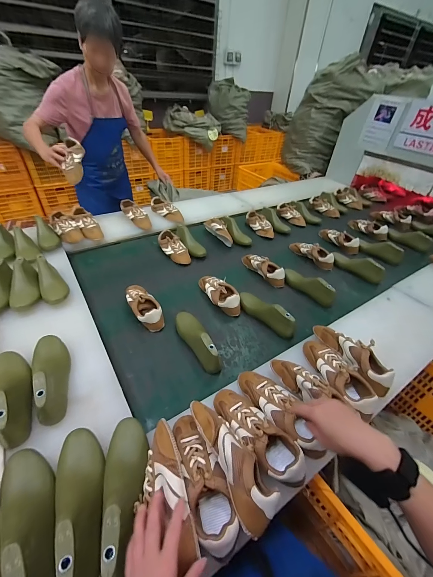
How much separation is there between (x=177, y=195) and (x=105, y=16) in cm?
83.3

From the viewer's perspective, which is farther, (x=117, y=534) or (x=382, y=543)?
(x=382, y=543)

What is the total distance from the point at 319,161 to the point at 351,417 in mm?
2218

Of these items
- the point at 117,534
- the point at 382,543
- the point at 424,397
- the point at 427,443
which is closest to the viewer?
the point at 117,534

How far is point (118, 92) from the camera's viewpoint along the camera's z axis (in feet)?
4.369

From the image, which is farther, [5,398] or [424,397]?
[424,397]

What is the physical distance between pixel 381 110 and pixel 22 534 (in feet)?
7.863

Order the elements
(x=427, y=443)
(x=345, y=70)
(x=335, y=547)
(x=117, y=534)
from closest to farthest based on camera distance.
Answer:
1. (x=117, y=534)
2. (x=335, y=547)
3. (x=427, y=443)
4. (x=345, y=70)

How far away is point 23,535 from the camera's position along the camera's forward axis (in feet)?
1.197

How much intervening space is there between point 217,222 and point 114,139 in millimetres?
803

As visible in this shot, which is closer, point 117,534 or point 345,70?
point 117,534

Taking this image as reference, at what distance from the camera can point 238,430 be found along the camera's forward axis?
0.514 meters

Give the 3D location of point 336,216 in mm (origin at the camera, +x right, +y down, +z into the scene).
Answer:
(734, -445, 1570)

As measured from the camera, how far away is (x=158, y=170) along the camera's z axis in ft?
5.475

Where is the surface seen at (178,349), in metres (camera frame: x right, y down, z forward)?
(-0.111, 0.180, 0.752)

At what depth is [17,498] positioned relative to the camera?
1.373 feet

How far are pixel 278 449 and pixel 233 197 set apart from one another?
4.565 feet

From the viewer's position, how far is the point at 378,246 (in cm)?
125.2

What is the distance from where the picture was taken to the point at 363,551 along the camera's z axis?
0.533 metres

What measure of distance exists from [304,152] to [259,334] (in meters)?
1.958

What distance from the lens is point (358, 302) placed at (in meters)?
1.070

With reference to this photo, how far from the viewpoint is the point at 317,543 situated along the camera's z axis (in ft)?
2.262

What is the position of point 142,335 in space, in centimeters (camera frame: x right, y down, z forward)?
(-22.5, 14.2, 78.1)
